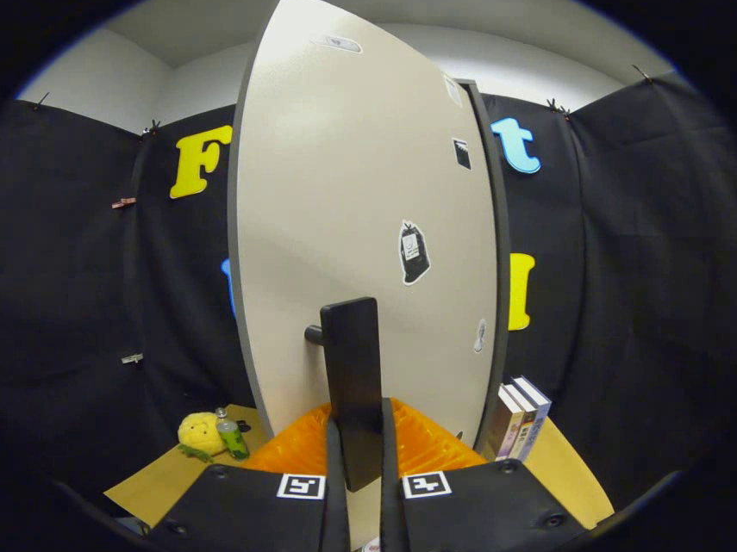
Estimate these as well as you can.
[request] Would you say the spot at pixel (170, 108) sits under 400mm away from the camera? Return a boolean.
[reply] False
[request] Which is closer to the camera if you compare the spot at pixel (165, 225) and the yellow plush toy?
[reply] The yellow plush toy.
[request] Can you tell me which is farther away, the spot at pixel (510, 197) or the spot at pixel (527, 408)?
[reply] The spot at pixel (510, 197).
